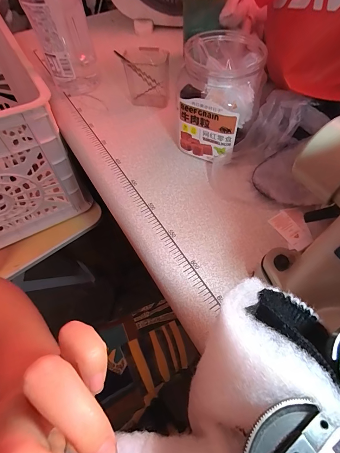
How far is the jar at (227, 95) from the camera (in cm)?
34.0
